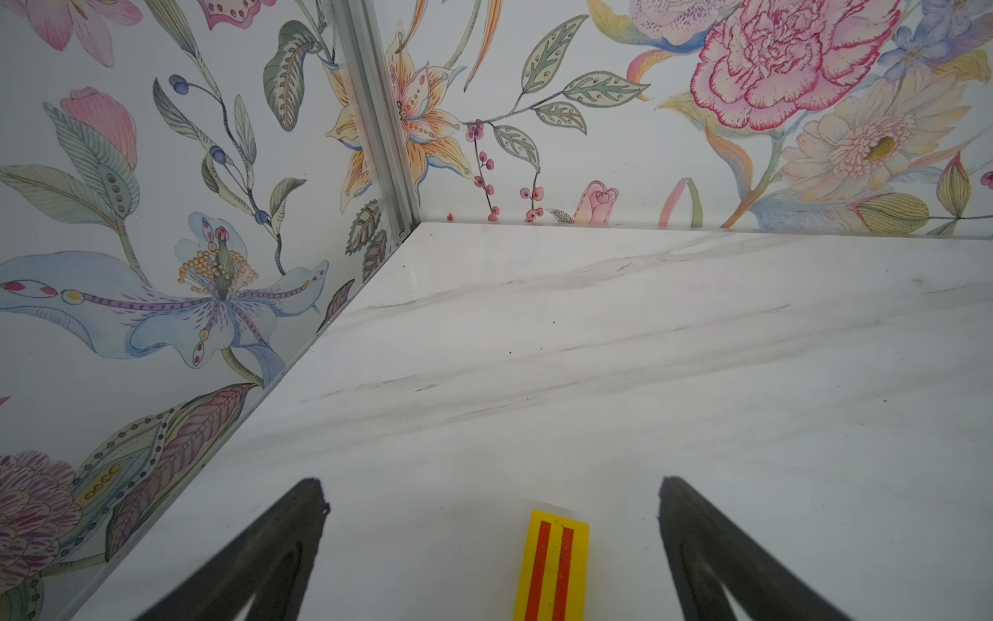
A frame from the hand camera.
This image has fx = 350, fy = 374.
Prompt: Does the striped yellow block sit on the left-hand side of the gripper in this picture?
Response: no

